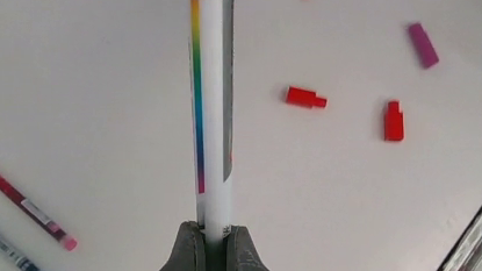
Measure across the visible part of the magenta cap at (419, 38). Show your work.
Physical span ~ 4.3 cm
Endpoints: (413, 22), (431, 66)
Apparent span = sqrt((431 - 413)**2 + (66 - 22)**2) = 48 px
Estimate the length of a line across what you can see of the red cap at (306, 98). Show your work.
Physical span ~ 3.7 cm
Endpoints: (283, 93), (326, 103)
Apparent span = sqrt((326 - 283)**2 + (103 - 93)**2) = 44 px
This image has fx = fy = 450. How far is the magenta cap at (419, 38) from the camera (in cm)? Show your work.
Depth = focal length * physical span / apparent span = 450 * 4.3 / 48 = 40.3 cm
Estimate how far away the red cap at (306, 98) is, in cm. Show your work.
Depth = focal length * physical span / apparent span = 450 * 3.7 / 44 = 37.8 cm
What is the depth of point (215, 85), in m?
0.109
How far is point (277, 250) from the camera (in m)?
0.367
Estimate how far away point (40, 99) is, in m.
0.404
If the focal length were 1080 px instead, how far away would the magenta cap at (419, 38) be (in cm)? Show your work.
Depth = focal length * physical span / apparent span = 1080 * 4.3 / 48 = 96.8 cm
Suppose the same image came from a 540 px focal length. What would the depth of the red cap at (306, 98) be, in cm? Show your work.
Depth = focal length * physical span / apparent span = 540 * 3.7 / 44 = 45.4 cm
